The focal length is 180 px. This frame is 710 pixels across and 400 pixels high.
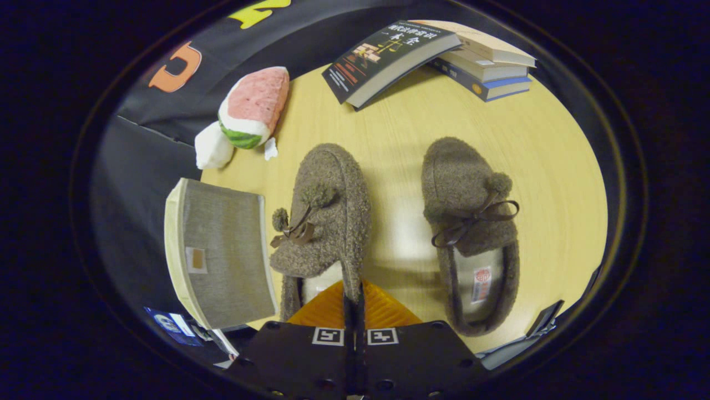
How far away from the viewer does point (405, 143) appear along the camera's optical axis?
0.781ft

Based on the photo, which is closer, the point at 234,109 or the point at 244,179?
the point at 234,109

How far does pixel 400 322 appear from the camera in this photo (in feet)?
0.242

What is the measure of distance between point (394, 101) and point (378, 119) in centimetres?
5.5

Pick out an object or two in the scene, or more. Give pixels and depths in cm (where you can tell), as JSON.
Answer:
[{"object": "wooden table", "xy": [554, 166]}, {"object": "grey fabric storage box", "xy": [225, 250], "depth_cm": 21.4}, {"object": "watermelon-shaped plush toy", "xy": [253, 108], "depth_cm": 26.4}, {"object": "dark book", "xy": [388, 58]}]

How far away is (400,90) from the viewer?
0.265m

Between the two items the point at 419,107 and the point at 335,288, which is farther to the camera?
the point at 419,107

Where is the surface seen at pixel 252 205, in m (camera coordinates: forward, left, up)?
(0.296, 0.204, -0.004)

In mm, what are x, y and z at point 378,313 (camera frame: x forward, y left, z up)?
(86, -11, -74)

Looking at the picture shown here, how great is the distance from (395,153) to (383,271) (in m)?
0.183

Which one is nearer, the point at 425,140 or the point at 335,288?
the point at 335,288

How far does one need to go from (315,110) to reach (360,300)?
38.6 centimetres

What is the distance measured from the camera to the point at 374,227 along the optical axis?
0.226 m

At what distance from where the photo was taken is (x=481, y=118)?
20.2 centimetres

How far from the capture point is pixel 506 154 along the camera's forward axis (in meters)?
0.180

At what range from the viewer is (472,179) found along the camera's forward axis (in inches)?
5.39

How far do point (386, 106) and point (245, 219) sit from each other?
0.339 metres

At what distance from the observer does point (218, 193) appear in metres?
0.225
